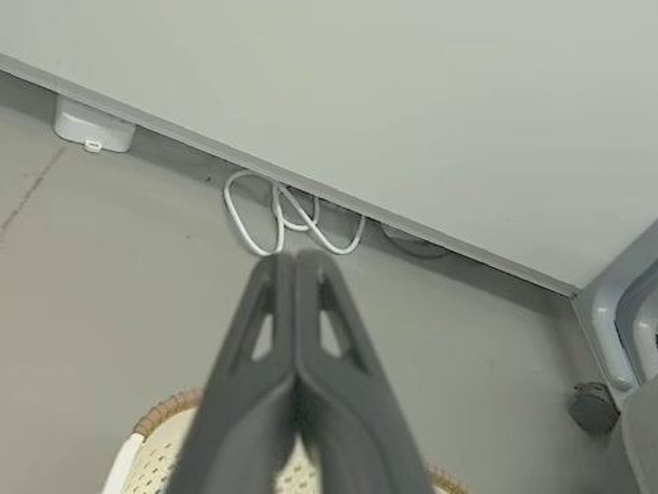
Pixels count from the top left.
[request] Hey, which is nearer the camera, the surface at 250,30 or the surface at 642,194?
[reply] The surface at 250,30 is in front.
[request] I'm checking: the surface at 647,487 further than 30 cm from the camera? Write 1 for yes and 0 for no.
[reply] 1
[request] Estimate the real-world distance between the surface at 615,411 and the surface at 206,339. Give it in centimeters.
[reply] About 52.1 cm.
